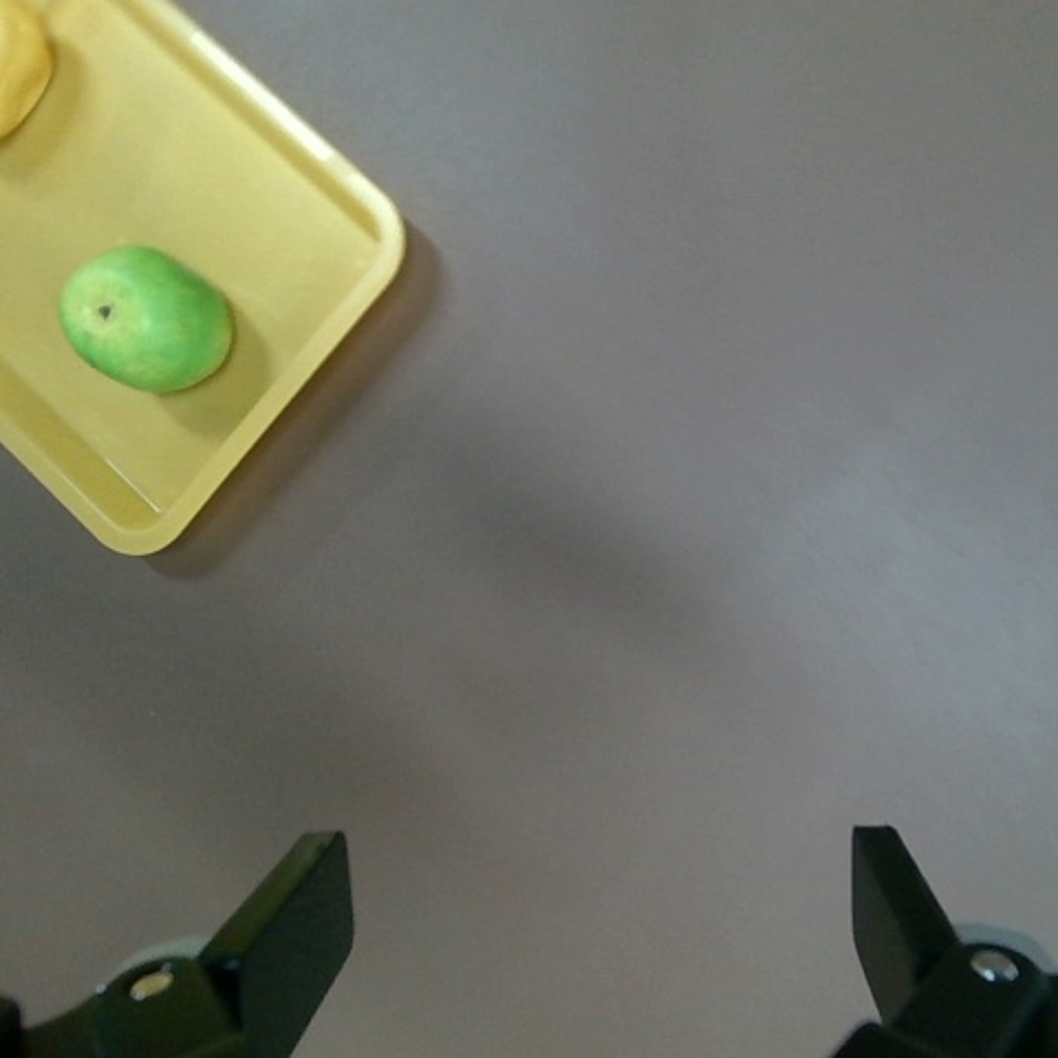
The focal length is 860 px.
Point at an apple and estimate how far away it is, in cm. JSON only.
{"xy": [146, 320], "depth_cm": 45.4}
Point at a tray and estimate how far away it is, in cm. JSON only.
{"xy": [155, 144], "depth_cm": 52.3}
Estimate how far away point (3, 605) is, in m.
0.54
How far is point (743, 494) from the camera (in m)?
0.48
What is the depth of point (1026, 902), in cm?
45.5
